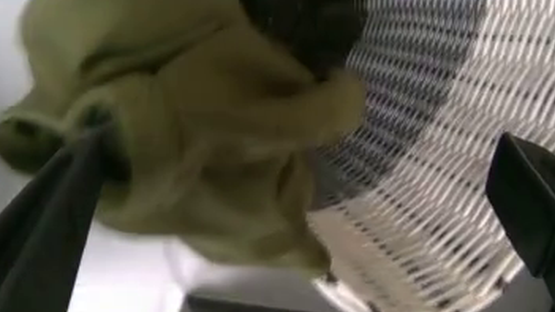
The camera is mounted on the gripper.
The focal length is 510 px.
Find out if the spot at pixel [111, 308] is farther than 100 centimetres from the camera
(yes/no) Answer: No.
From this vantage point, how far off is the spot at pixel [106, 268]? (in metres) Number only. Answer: 0.643
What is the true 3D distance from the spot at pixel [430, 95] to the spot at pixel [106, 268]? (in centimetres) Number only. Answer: 45.0
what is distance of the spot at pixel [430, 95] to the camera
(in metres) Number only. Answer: 0.435
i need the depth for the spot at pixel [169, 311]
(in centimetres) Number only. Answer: 68.9
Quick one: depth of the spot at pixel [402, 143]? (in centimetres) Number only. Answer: 43.5
